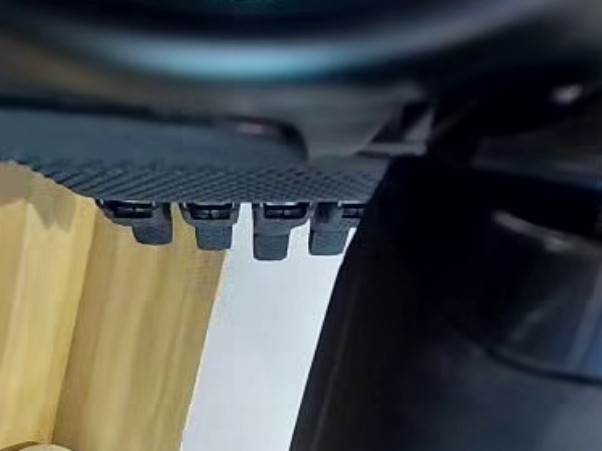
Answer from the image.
quick q: the point at x=142, y=71 under 0.02m from the cam?
Answer: No.
Based on this photo, what's the distance between the point at x=45, y=209 and the point at x=462, y=372?
Answer: 0.155m.
What depth does the camera see the point at x=212, y=186 at?
Answer: 0.077m.
Please tell me the depth of the point at x=391, y=44 as seen from the camera.
Answer: 0.048m.
